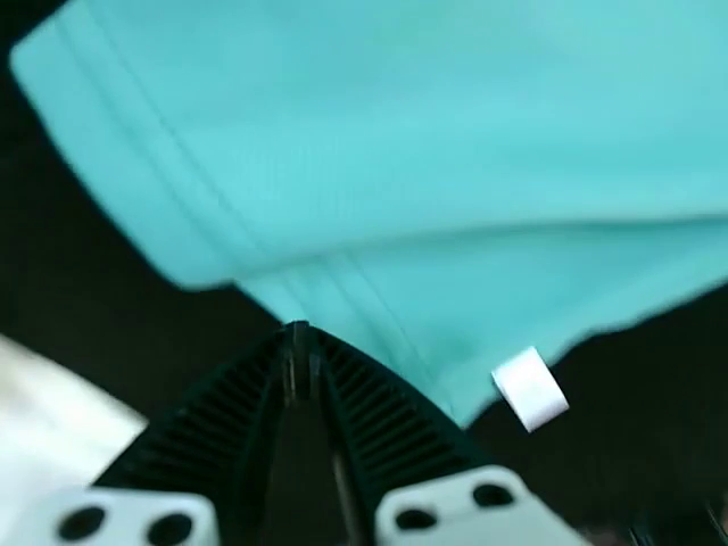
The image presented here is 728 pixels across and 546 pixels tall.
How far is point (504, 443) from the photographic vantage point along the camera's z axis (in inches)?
7.41

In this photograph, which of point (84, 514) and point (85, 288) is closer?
point (84, 514)

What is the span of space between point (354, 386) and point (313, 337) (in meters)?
0.021

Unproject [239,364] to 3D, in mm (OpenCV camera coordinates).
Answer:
(-24, 21, 110)

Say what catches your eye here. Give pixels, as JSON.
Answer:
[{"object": "small white tag", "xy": [530, 387]}]

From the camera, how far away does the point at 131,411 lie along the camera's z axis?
179 mm

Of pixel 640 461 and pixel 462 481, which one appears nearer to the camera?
pixel 462 481

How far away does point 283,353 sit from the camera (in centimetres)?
11.6

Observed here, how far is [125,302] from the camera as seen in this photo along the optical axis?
0.160 meters

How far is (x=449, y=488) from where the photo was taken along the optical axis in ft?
0.255

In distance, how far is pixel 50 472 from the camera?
0.192m

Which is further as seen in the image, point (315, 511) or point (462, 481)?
point (315, 511)

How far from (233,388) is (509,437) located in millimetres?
123

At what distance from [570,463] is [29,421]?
196 mm

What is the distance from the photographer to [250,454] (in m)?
0.089

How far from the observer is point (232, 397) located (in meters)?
0.100

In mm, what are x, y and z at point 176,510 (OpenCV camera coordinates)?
(-24, 33, 71)

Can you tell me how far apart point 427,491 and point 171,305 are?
0.357 feet
